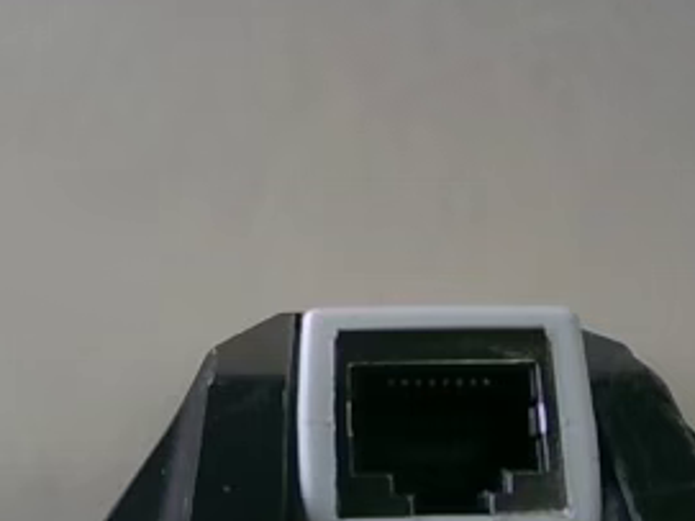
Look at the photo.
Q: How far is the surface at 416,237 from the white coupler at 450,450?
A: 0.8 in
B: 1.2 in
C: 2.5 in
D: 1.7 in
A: D
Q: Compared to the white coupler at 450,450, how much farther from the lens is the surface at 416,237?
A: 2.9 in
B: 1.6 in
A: B
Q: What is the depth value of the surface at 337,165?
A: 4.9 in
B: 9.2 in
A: A
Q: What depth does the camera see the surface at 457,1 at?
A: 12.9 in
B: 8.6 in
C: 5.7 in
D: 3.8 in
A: C
